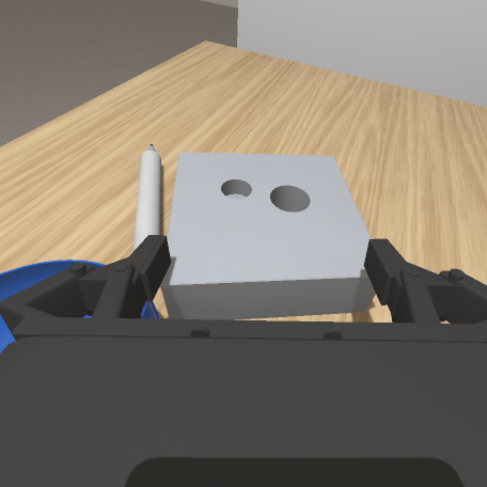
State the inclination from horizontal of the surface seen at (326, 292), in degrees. about 90°
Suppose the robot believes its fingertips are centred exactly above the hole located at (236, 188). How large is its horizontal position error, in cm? about 6.1 cm
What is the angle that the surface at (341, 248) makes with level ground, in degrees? about 0°
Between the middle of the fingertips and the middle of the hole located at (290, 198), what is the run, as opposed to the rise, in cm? about 5.5 cm
